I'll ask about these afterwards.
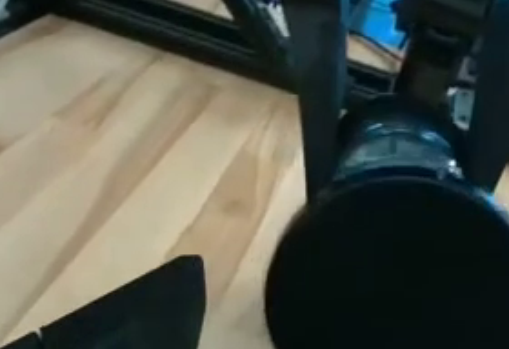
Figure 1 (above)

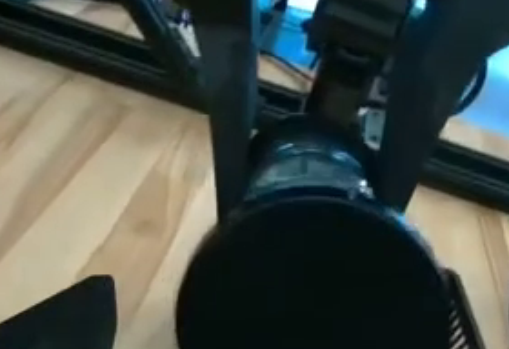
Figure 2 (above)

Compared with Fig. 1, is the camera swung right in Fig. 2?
Yes.

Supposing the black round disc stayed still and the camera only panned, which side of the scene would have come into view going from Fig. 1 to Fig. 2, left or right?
Right.

